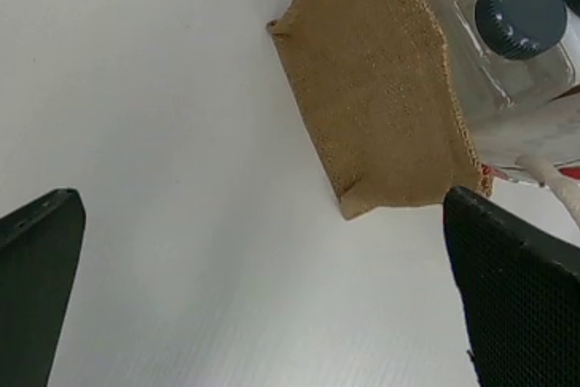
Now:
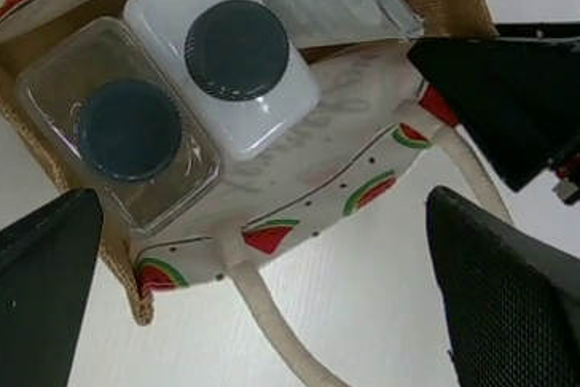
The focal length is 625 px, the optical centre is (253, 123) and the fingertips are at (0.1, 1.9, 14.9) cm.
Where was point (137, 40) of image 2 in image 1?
out of view
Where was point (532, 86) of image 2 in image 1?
out of view
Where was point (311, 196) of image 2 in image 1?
out of view
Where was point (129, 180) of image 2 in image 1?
[525, 51]
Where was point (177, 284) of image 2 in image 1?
[511, 180]
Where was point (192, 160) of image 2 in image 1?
[560, 57]
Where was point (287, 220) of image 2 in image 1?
out of view
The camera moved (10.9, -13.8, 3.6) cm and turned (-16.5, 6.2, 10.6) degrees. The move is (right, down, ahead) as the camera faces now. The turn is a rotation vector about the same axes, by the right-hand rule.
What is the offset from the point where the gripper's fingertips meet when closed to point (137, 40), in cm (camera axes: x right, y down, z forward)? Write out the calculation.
In image 1: out of view, so can't triangulate
Estimated depth: about 22.1 cm
Right of the camera = (x - centre x) * depth / focal length = (137 - 253) * 22.1 / 625 = -4.1 cm
Down from the camera = (y - centre y) * depth / focal length = (40 - 123) * 22.1 / 625 = -2.9 cm
From the fingertips = (right, down, depth) - fingertips = (-4.1, -2.9, 22.1) - (0.1, 1.9, 14.9) = (-4.2, -4.8, 7.2) cm
Between the fingers? no
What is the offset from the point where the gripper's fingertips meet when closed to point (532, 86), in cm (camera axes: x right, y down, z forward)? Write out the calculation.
In image 1: out of view, so can't triangulate
Estimated depth: about 24.1 cm
Right of the camera = (x - centre x) * depth / focal length = (532 - 253) * 24.1 / 625 = 10.8 cm
Down from the camera = (y - centre y) * depth / focal length = (86 - 123) * 24.1 / 625 = -1.4 cm
From the fingertips = (right, down, depth) - fingertips = (10.8, -1.4, 24.1) - (0.1, 1.9, 14.9) = (10.7, -3.3, 9.2) cm
Between the fingers? no
